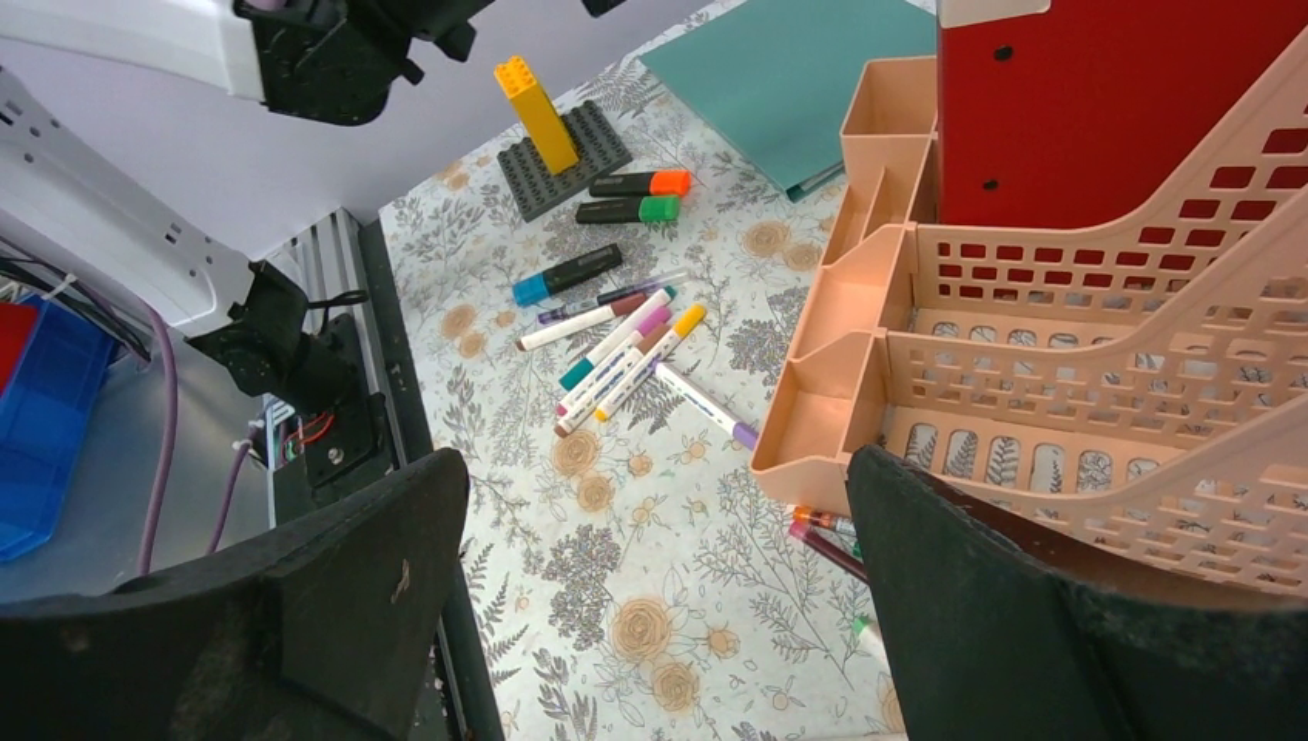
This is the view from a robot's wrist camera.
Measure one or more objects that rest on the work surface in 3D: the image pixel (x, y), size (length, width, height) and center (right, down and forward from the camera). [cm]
blue highlighter: [568, 274]; [10.4, 2.0, 1.7]; [-7.8, -8.3, 61.1] cm

